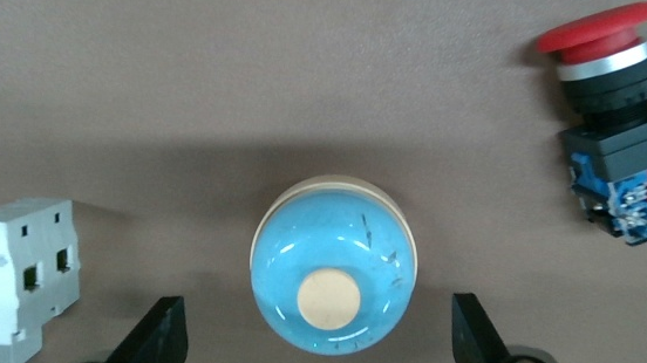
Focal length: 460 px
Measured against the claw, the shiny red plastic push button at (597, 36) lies right.
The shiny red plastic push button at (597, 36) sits 0.142 m from the camera.
